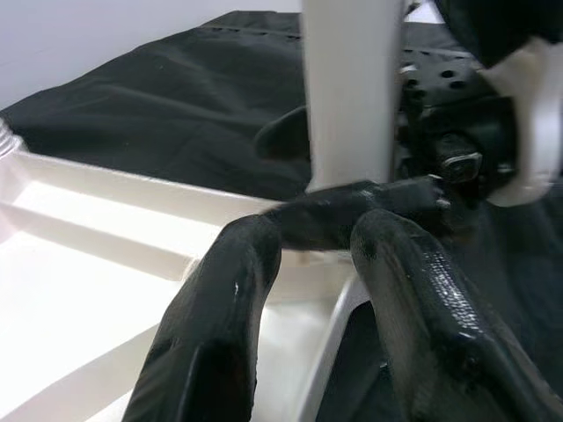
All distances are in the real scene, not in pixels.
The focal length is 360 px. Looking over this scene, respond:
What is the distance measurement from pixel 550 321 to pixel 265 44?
1.539 ft

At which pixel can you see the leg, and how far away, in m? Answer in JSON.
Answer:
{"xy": [353, 88], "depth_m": 0.119}

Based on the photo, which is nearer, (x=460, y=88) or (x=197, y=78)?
(x=460, y=88)

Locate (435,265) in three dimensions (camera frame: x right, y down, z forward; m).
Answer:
(0.028, 0.010, 0.065)

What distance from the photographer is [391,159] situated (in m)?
0.14

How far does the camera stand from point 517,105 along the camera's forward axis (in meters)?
0.12

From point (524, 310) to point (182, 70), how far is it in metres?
0.46

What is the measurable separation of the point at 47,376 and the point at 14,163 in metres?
0.21

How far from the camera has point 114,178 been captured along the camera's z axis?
26.0 cm

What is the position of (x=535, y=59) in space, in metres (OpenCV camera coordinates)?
(0.076, -0.046, 0.106)

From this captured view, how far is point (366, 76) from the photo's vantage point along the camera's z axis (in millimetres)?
116

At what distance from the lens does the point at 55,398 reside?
5.94 inches

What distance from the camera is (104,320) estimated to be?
7.50 inches

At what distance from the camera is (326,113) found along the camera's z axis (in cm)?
12.7

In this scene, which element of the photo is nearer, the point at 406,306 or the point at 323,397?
the point at 406,306

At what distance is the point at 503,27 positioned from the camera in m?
0.10

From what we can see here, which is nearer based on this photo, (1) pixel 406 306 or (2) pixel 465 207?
(1) pixel 406 306
